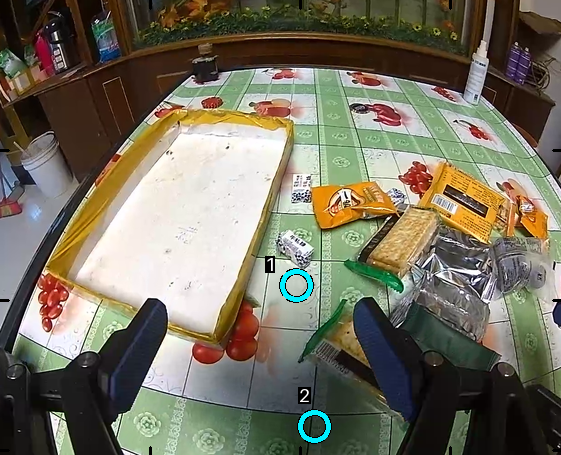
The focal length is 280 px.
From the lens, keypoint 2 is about 161 mm away.
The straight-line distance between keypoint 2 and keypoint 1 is 120 mm.
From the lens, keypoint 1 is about 240 mm away.
